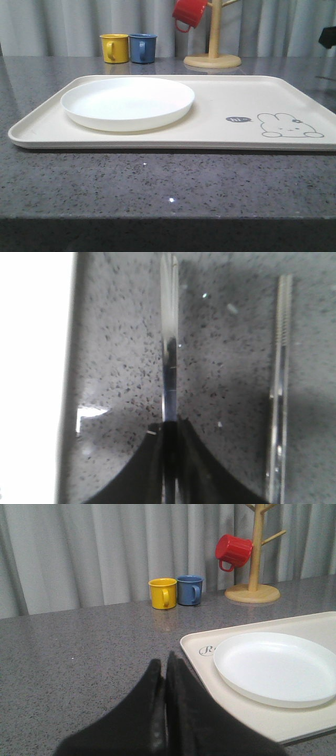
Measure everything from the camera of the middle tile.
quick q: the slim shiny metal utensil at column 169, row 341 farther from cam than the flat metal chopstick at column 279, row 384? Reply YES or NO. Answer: NO
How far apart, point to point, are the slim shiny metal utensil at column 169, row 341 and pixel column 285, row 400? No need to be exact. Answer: 8 cm
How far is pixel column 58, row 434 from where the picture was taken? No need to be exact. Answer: 15 cm
